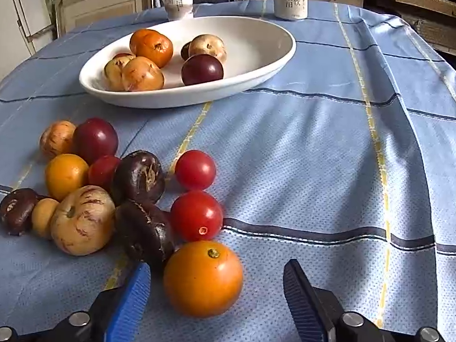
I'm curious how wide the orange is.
Width-wise, the orange comes in at 3.6 centimeters.
